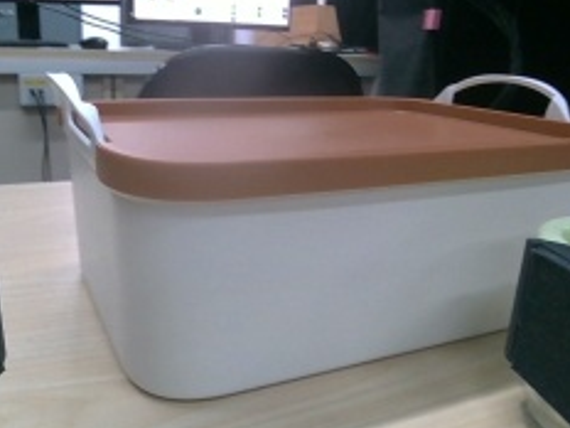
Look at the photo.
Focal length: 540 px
Tell me the distance from the camera to the box located at (332, 234). Don't guess: give 'missing' if it isn't shown.
Approximately 20.7 cm.
Camera-to-spot at (77, 129) range?
Approximately 22.4 cm.
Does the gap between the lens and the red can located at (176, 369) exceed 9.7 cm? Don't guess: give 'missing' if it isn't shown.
missing
